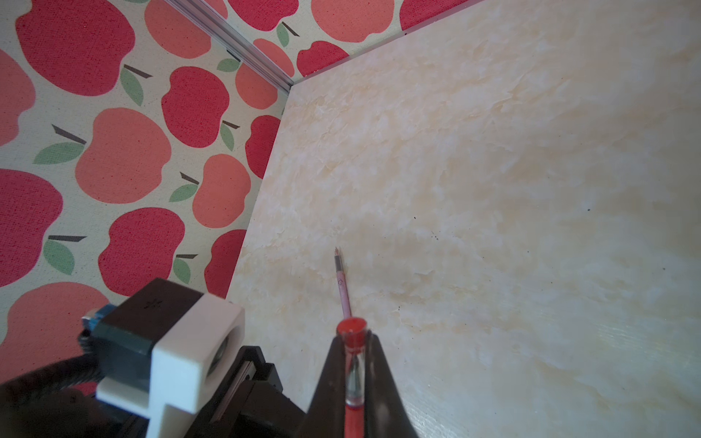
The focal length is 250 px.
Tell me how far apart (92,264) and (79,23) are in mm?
429

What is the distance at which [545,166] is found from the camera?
0.270m

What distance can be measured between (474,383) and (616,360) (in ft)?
0.388

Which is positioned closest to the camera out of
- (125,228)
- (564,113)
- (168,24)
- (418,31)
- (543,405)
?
(543,405)

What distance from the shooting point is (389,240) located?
1.212 feet

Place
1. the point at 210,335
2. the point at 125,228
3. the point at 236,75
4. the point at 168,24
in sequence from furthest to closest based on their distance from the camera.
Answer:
the point at 236,75
the point at 168,24
the point at 125,228
the point at 210,335

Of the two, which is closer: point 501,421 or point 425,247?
point 501,421

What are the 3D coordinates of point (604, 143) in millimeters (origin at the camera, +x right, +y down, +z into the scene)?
(249, -60, 243)

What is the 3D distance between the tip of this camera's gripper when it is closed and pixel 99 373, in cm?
10.8

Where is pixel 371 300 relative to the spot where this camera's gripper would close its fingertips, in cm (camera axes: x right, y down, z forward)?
(2.7, 7.6, 26.5)

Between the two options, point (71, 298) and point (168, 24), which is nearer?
point (71, 298)

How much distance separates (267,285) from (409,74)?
48.6 centimetres

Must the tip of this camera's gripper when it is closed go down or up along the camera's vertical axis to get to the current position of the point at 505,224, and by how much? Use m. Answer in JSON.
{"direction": "up", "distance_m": 0.033}

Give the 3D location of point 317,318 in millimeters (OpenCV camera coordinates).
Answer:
(-63, 176, 415)

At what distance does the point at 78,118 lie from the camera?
464 millimetres

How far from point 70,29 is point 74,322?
51.6cm

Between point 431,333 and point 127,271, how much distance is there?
2.057 feet

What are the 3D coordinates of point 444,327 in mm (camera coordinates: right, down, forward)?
(106, 132, 288)

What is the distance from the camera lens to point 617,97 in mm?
247

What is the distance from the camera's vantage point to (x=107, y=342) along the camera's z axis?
0.301ft

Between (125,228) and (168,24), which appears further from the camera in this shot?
(168,24)

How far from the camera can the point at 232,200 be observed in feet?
2.238

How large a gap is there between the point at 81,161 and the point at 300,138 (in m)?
0.423

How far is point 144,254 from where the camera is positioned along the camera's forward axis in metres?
0.547

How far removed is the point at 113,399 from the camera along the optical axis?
0.100 metres

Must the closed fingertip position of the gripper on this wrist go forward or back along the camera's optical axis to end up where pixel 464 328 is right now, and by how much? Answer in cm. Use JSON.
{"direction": "forward", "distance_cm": 18.0}

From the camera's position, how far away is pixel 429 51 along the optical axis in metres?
0.424
